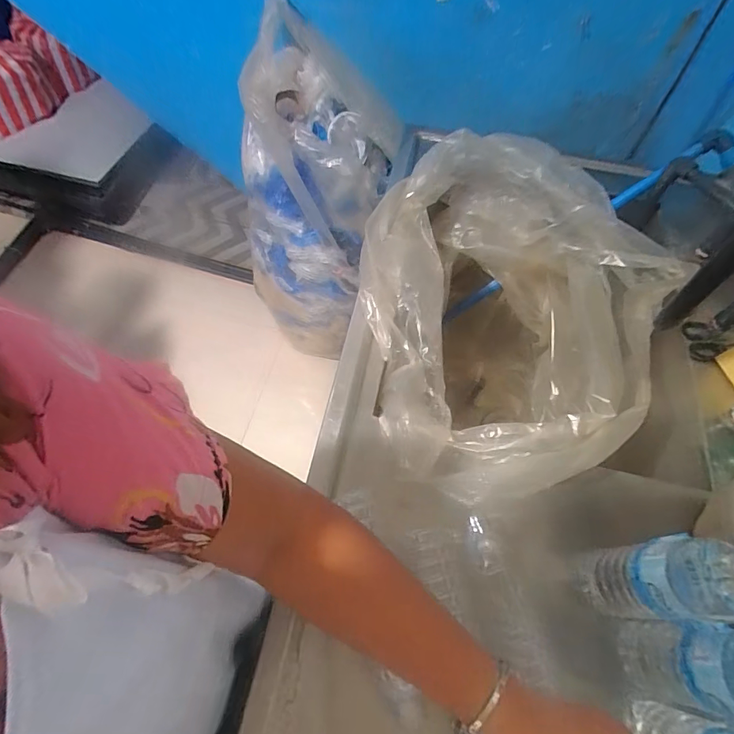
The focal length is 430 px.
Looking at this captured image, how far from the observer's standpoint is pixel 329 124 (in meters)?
1.02

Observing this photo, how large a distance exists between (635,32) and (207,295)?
1.61 meters

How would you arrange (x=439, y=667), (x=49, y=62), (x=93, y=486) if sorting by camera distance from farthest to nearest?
(x=49, y=62), (x=439, y=667), (x=93, y=486)

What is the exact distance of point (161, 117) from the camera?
4.329 feet

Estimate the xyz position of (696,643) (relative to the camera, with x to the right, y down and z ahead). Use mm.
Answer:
(263, 221, 342)

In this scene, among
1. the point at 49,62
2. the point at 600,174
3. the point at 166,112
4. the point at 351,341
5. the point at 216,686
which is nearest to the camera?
the point at 216,686

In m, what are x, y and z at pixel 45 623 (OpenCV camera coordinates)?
(-0.125, 0.099, 0.166)

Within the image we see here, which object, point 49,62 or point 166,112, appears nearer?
point 166,112

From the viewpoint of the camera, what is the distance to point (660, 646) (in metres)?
0.40

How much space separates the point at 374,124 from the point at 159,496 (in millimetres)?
1056

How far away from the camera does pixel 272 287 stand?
122.2cm

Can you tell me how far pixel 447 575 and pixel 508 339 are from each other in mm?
651

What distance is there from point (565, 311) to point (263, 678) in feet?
2.36

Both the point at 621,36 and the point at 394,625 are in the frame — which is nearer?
the point at 394,625

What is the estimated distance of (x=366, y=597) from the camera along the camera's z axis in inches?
11.95

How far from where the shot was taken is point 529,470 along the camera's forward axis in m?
0.47

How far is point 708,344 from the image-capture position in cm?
62.3

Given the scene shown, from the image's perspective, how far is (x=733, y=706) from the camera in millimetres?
314

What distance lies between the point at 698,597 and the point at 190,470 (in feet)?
1.23

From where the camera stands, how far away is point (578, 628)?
464mm

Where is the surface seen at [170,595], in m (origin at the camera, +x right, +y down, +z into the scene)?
(-0.112, 0.130, 0.244)

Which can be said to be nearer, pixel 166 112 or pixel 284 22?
pixel 284 22

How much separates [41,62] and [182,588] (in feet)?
9.15
